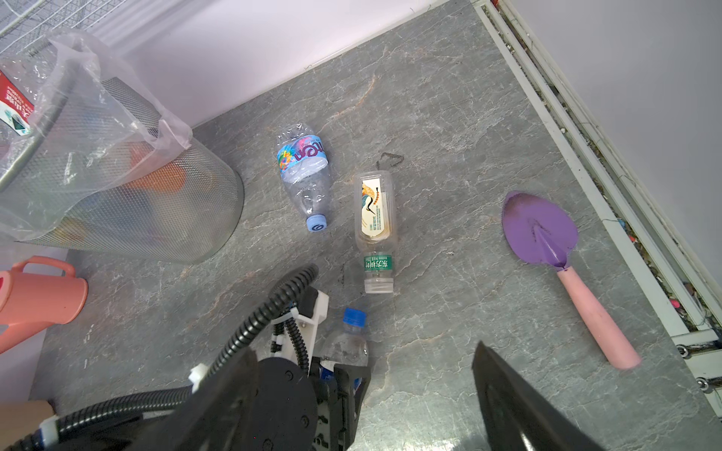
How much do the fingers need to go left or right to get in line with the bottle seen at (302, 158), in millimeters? 108mm left
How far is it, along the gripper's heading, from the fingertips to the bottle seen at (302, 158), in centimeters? 37.0cm
